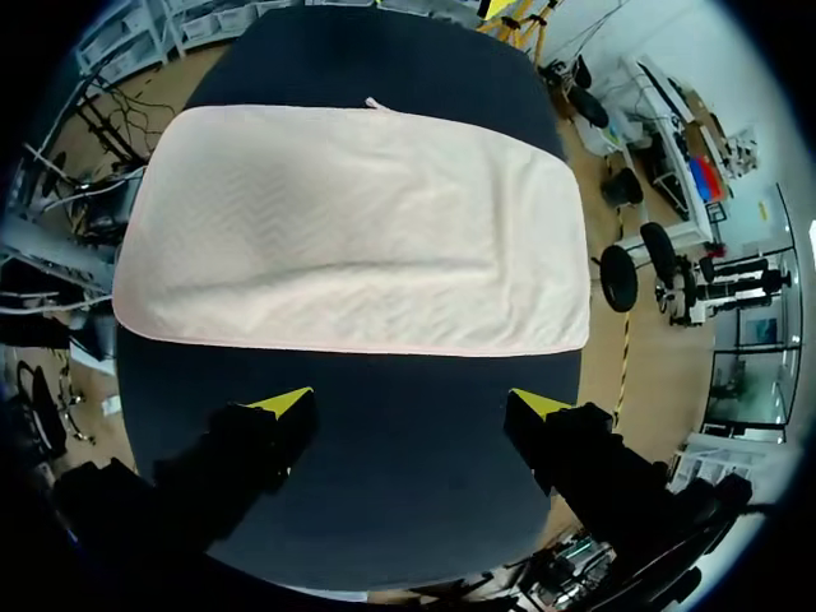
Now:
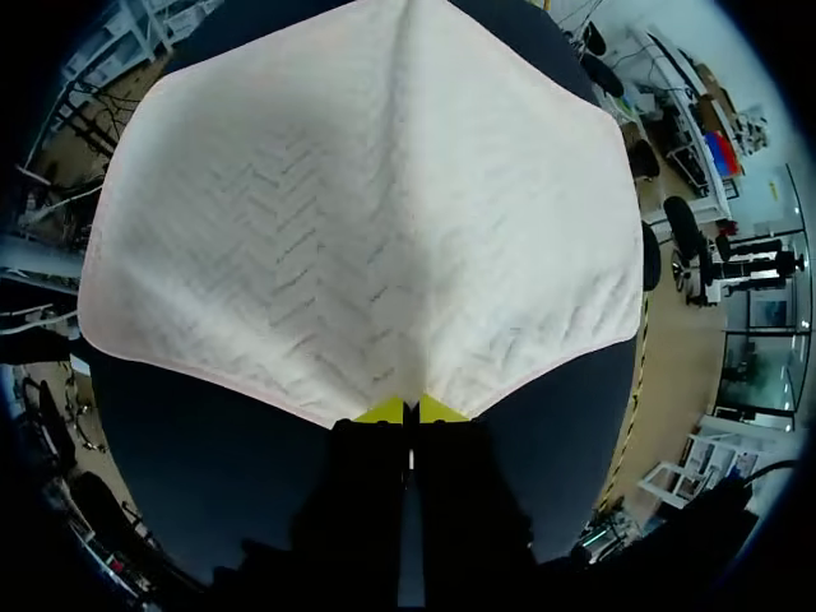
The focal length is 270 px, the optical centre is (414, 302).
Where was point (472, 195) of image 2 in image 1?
[431, 235]
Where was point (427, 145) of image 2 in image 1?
[401, 197]
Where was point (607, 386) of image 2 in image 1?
[549, 387]
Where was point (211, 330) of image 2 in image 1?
[239, 322]
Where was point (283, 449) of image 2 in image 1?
hidden
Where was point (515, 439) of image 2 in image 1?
[463, 420]
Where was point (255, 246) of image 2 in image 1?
[277, 265]
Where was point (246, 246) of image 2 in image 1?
[270, 264]
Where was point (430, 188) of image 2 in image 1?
[401, 229]
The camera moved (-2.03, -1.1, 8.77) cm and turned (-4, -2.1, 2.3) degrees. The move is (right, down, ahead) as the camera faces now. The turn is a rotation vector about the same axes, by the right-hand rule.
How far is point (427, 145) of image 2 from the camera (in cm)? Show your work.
In image 1: (401, 197)
Lens distortion: too large to triangulate
Depth ≈ 19.7 cm
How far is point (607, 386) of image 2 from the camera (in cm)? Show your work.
In image 1: (549, 387)
Lens distortion: too large to triangulate
Depth ≈ 24.4 cm
